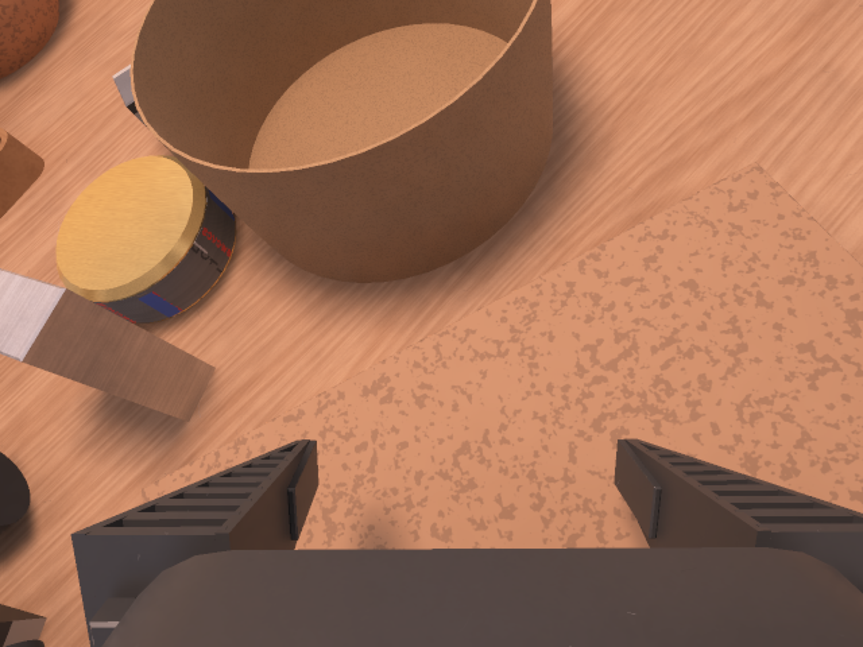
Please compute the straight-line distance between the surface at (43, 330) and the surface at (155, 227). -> about 0.09 m
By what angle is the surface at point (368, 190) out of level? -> about 89°
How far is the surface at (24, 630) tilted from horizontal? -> about 90°
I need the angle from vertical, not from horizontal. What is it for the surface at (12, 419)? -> about 90°
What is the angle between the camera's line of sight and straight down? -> about 27°
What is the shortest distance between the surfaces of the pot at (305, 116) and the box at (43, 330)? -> about 0.06 m
